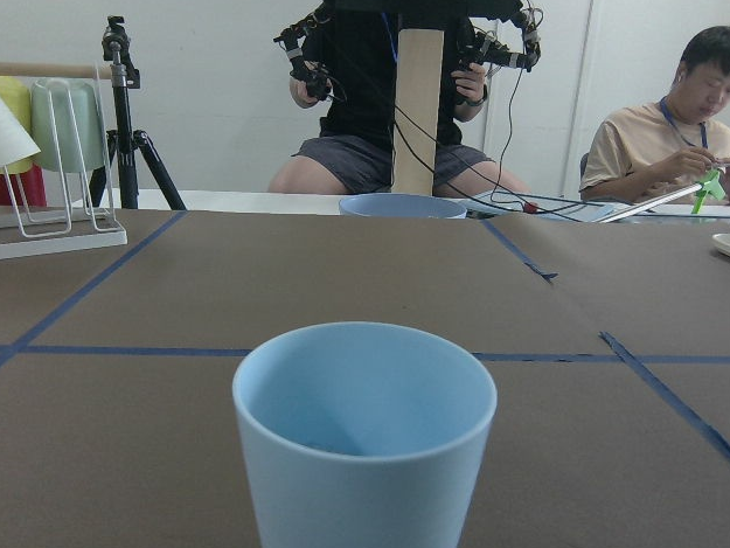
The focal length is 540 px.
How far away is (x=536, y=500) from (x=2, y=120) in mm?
524

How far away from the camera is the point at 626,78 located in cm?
255.2

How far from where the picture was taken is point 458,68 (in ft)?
4.780

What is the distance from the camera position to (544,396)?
31.5 cm

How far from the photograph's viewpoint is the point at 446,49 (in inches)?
56.94

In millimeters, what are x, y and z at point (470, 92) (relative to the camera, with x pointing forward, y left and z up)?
(1491, -288, 496)

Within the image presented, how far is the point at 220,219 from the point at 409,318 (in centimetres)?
36.5

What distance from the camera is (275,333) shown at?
38.2 centimetres

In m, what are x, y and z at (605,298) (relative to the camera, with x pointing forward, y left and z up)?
(0.473, -0.209, -0.021)

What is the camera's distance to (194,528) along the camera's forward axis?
0.211m

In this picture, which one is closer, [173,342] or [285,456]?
[285,456]

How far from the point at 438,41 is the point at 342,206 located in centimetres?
60.1

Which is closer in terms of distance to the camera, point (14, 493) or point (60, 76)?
point (14, 493)

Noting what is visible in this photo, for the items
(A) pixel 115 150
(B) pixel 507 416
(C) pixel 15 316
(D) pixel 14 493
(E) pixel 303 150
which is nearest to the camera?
(D) pixel 14 493

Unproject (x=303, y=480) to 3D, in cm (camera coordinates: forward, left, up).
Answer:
(13.1, 1.5, -5.0)

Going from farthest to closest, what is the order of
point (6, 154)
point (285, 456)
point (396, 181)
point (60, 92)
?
point (396, 181) > point (60, 92) > point (6, 154) > point (285, 456)

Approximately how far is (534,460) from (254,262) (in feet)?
1.137

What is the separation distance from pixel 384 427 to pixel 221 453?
0.099 m

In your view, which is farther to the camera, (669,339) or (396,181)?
(396,181)

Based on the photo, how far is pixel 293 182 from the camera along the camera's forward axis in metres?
1.447

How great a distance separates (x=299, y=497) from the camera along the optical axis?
0.437 ft

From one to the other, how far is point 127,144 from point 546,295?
662mm

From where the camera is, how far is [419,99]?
1.267 metres
